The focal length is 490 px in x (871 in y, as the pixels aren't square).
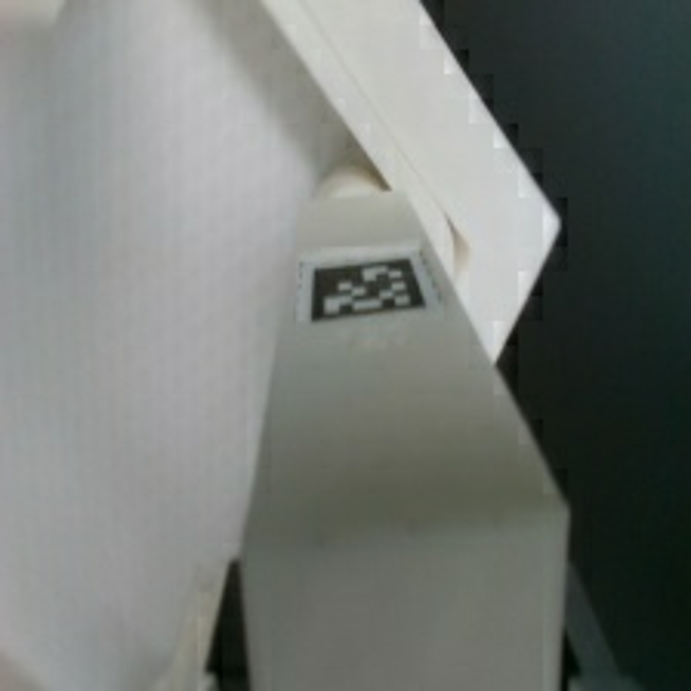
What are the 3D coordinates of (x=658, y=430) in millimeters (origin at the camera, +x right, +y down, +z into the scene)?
(125, 21, 199)

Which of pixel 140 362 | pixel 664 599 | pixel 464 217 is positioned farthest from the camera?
pixel 664 599

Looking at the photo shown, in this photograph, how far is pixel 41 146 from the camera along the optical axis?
161 millimetres

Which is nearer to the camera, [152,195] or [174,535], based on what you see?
[152,195]

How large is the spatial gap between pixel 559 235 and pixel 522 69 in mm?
38

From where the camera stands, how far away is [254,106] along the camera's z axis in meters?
0.164

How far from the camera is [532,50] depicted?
0.556 ft

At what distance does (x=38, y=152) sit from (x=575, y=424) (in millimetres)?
203

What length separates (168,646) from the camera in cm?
19.6

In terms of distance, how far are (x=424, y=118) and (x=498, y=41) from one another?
0.142 ft

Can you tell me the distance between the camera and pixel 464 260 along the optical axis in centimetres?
15.3

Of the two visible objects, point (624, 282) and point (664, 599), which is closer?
point (624, 282)

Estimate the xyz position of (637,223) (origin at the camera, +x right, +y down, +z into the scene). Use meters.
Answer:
(0.107, -0.025, 0.183)

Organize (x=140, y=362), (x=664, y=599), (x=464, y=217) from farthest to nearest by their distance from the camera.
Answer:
1. (x=664, y=599)
2. (x=140, y=362)
3. (x=464, y=217)

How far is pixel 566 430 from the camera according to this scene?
196 mm

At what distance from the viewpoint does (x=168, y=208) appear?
16.8 centimetres

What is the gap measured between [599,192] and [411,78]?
0.084 metres

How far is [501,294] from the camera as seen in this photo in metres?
0.155

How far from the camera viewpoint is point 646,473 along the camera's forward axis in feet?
0.663

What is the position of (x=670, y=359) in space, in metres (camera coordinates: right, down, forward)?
(0.127, 0.004, 0.194)

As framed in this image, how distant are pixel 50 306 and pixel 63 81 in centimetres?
4.4

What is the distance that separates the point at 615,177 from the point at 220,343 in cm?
14.9
